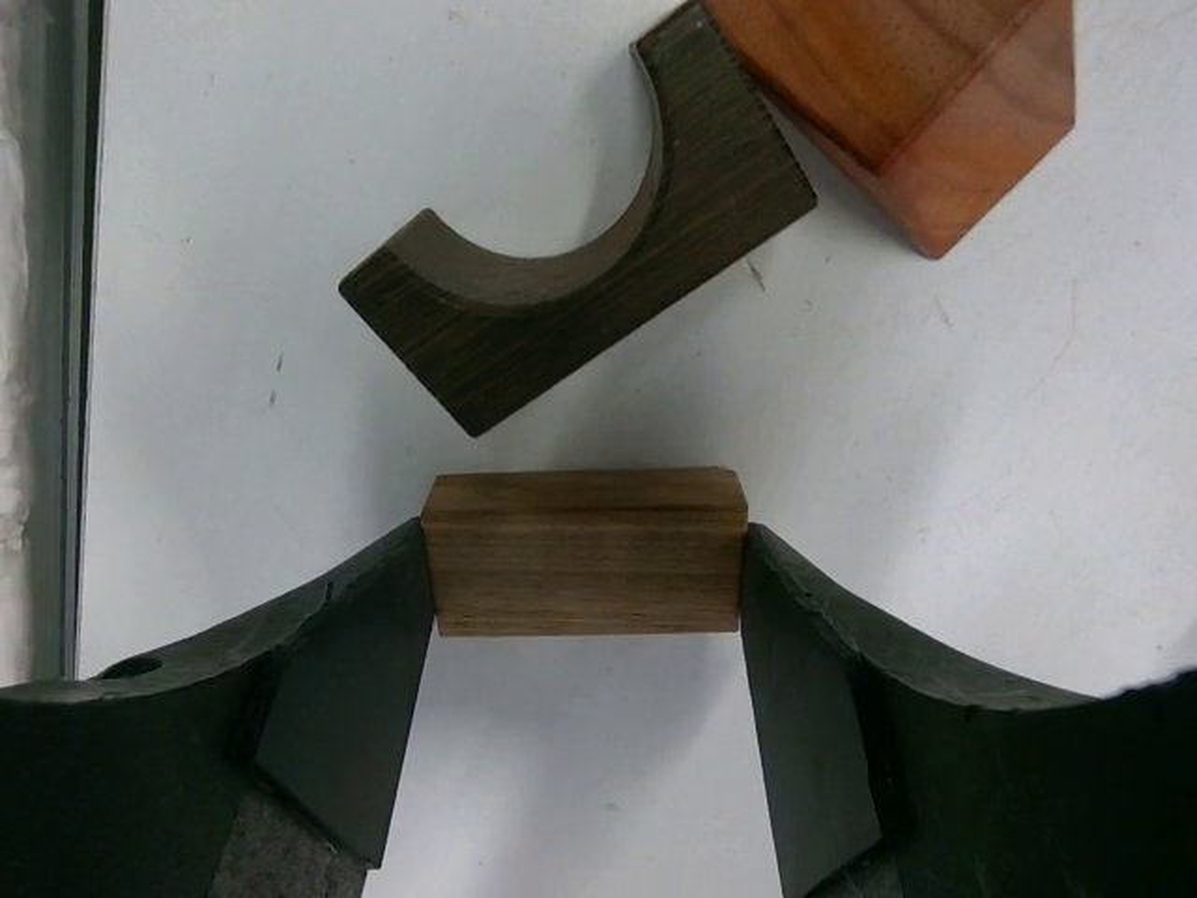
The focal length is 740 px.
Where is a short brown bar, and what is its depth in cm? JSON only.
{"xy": [580, 549], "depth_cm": 13.3}
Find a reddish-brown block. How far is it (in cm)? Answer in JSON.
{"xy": [898, 85], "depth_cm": 9.1}
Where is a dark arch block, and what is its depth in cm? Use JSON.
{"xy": [562, 300], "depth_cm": 10.1}
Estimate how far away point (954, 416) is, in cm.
14.2
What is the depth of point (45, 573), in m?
0.158
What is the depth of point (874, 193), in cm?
10.9
